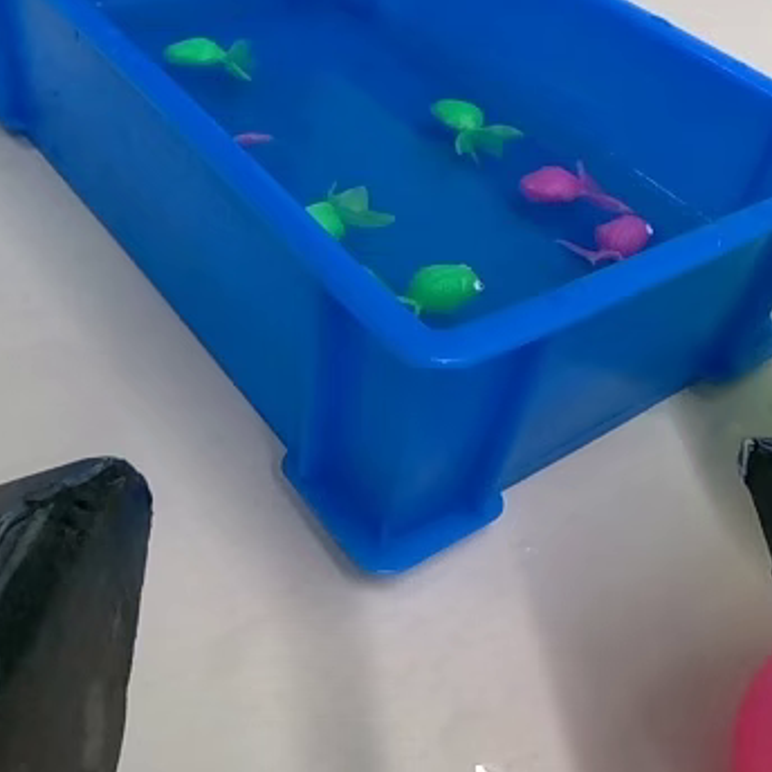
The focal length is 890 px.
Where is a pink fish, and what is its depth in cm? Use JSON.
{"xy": [546, 185], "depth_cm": 33.3}
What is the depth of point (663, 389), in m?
0.282
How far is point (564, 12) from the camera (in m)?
0.333
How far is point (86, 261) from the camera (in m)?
0.304
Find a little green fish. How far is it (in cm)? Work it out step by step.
Pixel: (443, 290)
Edge pixels: (406, 291), (482, 286)
Apparent size = √((482 - 406)² + (291 - 286)²) = 76 px
True size ≈ 2.5 cm
Distance = focal length × true size / apparent size = 890 × 2.5 / 76 = 29.3 cm
